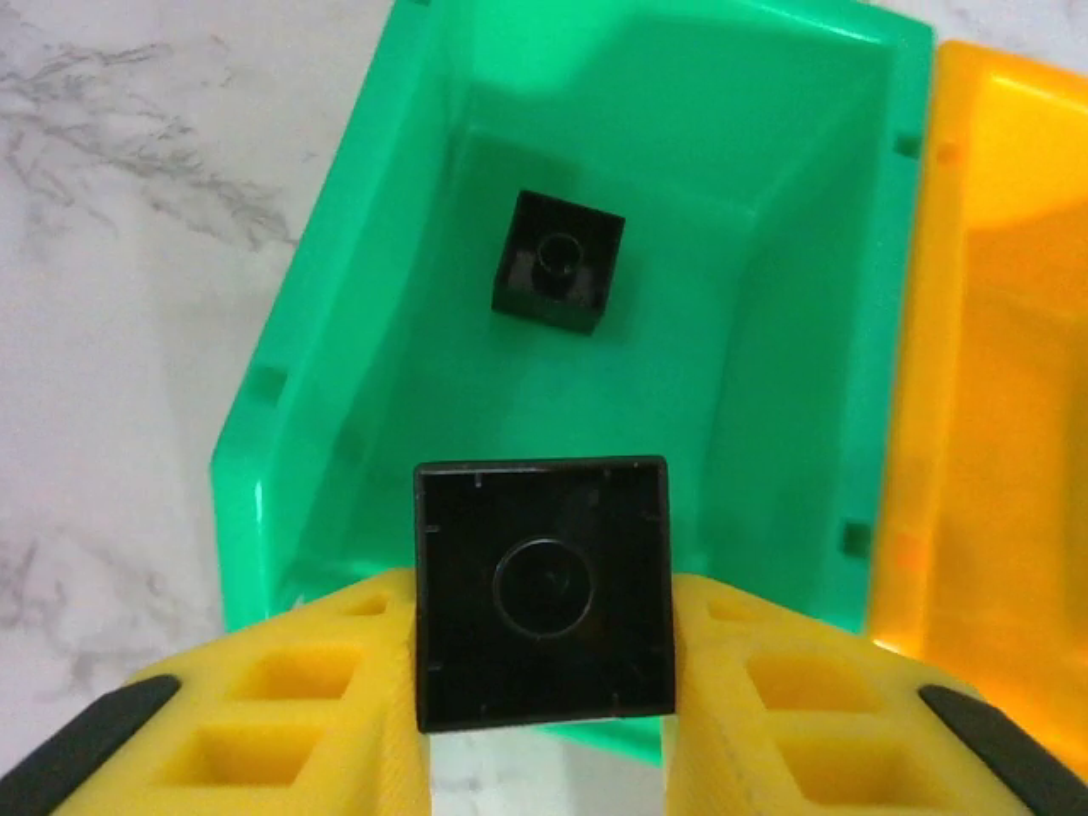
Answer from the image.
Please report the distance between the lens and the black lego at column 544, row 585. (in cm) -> 8.4 cm
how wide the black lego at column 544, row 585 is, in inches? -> 1.2 in
